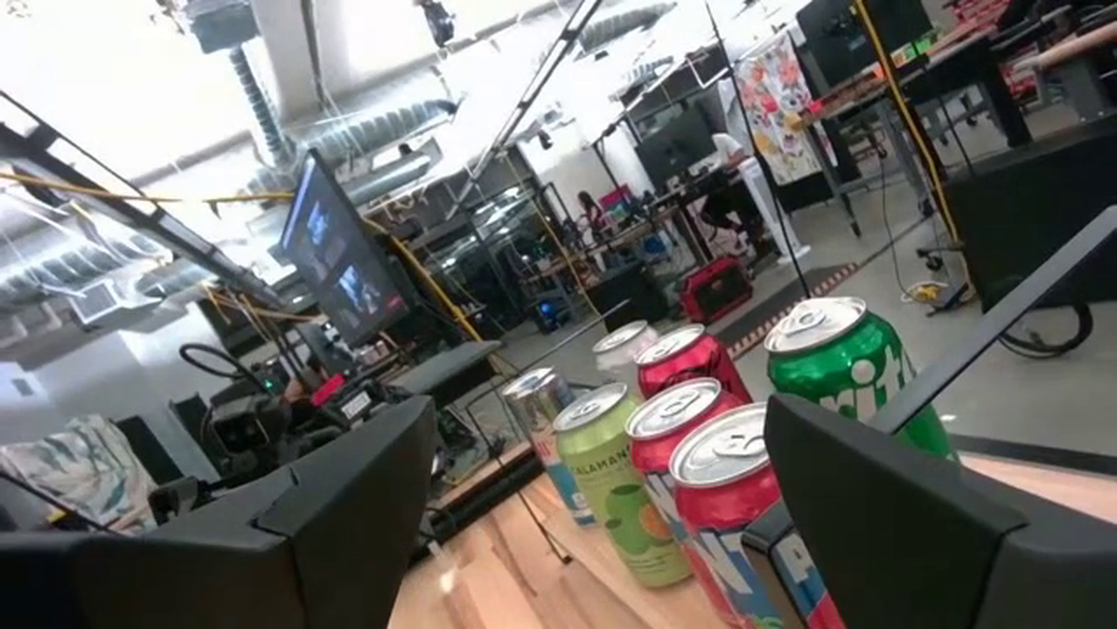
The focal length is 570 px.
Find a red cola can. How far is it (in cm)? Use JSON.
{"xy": [723, 474], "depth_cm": 21.6}
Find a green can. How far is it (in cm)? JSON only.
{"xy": [596, 446], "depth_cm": 34.3}
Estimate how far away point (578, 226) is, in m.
5.073
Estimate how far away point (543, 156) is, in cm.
509.2
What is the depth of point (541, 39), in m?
4.701
